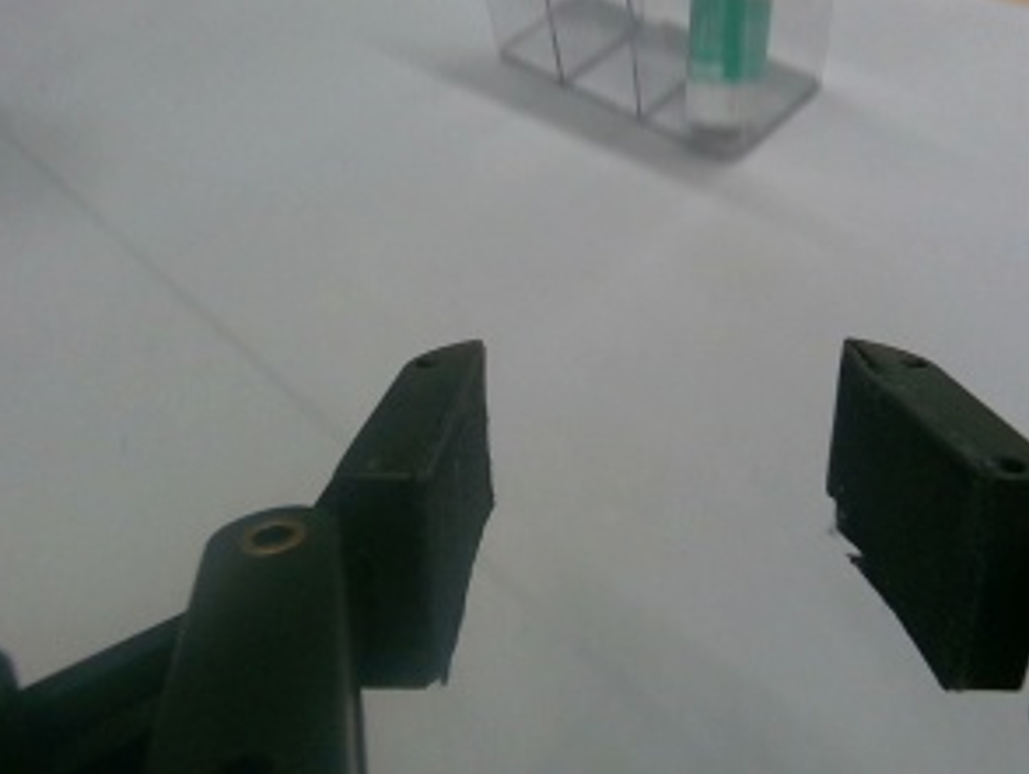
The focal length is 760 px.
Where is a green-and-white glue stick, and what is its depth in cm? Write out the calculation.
Pixel: (726, 22)
Opposite edges: (689, 30), (766, 34)
Size in pixels = √((766 − 689)² + (34 − 30)²) = 77 px
Real size ≈ 2.4 cm
Depth = focal length × real size ÷ size in pixels = 760 × 2.4 ÷ 77 = 23.7 cm
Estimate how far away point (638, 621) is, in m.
0.175
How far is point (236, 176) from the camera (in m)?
0.295
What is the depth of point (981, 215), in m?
0.237
